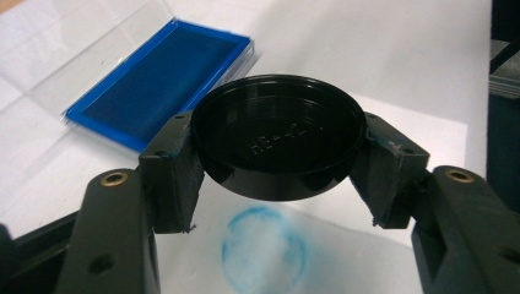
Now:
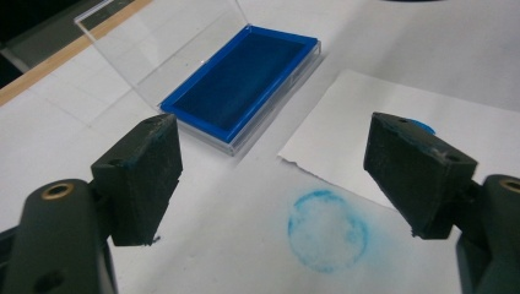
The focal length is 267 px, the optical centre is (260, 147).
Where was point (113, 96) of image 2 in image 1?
[2, 99]
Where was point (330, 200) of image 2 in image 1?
[266, 217]
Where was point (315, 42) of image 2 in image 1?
[248, 41]
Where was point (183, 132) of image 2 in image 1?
[97, 145]
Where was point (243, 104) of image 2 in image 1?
[168, 111]
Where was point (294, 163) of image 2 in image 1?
hidden
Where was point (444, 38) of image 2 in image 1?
[372, 41]
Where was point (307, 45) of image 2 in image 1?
[239, 44]
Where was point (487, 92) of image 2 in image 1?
[410, 96]
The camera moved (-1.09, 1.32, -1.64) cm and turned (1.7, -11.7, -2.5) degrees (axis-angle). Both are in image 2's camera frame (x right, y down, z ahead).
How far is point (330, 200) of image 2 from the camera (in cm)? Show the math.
Match in image 1: (266, 217)
Lens distortion: small
With the camera's turn undone = (266, 217) rotated by (-1.7, 11.7, 2.5) degrees = (318, 229)
Parallax in y = 229 - 200 = 29 px
Pixels from centre = 229 - 147 = 82 px
Depth = (focal length × move down - pixels from centre × move ahead) / parallax = (267 × 1.32 - 82 × (-1.64)) / 29 = (352.44 - (-134.48)) / 29 = 486.92 / 29 = 16.8 cm
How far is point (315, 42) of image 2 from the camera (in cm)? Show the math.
Match in image 1: (248, 41)
Lens distortion: small
With the camera's turn undone = (248, 41) rotated by (-1.7, 11.7, 2.5) degrees = (307, 50)
Parallax in x = 307 - 315 = -8 px, too small to triangulate
Estimated depth ≈ 24.3 cm
